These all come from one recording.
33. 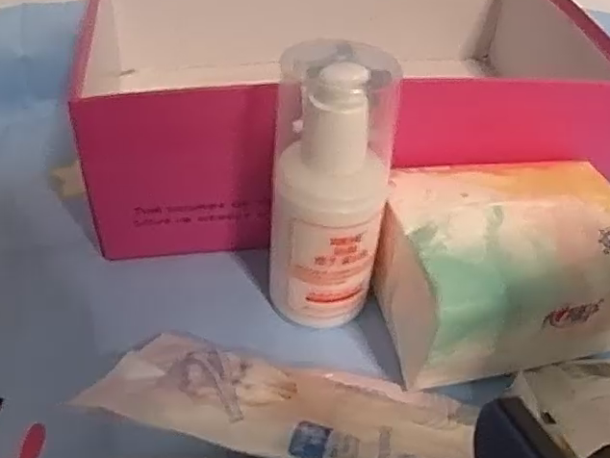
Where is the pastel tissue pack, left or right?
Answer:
Right
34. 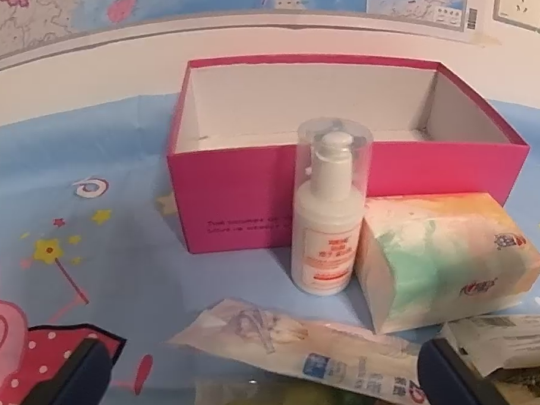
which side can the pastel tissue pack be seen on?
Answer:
Right
